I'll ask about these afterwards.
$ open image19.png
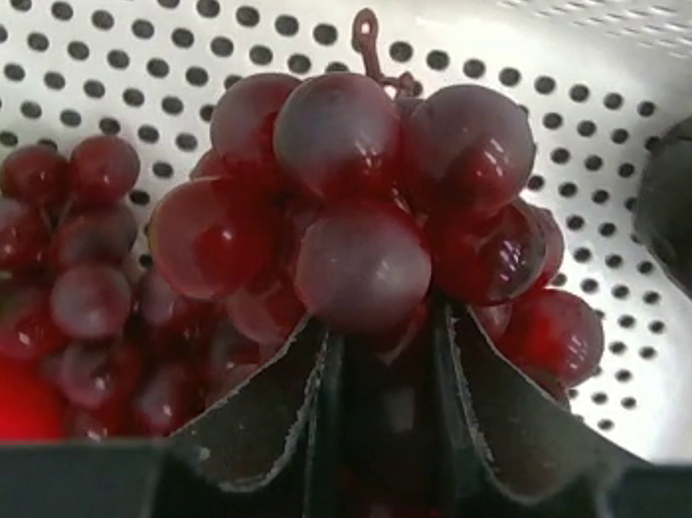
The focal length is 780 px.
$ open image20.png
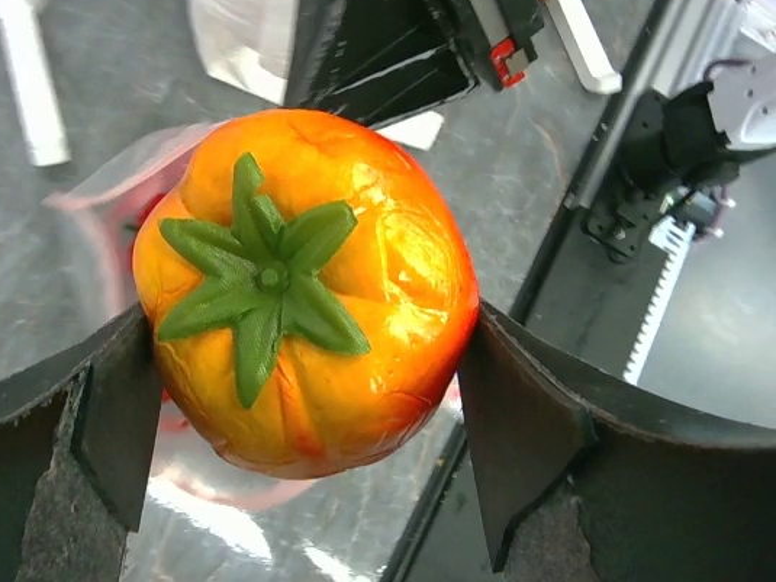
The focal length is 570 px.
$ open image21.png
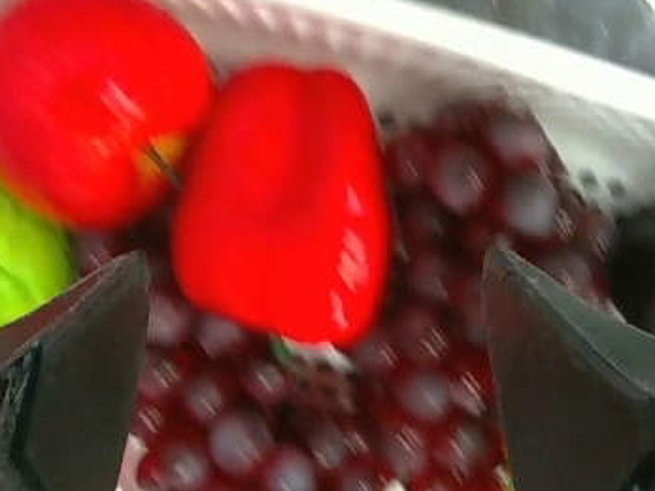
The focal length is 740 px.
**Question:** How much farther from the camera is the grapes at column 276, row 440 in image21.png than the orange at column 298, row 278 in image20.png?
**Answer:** 14.9 cm

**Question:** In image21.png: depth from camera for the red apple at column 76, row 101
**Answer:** 21.6 cm

